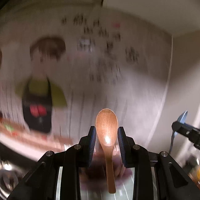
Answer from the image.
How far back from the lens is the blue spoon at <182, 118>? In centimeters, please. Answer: 12
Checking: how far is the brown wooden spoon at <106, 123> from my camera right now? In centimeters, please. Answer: 12
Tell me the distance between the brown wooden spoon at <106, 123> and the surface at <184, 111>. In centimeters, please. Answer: 32
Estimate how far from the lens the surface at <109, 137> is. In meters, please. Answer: 0.11
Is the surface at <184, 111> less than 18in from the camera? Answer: yes
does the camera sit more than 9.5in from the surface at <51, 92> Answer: yes
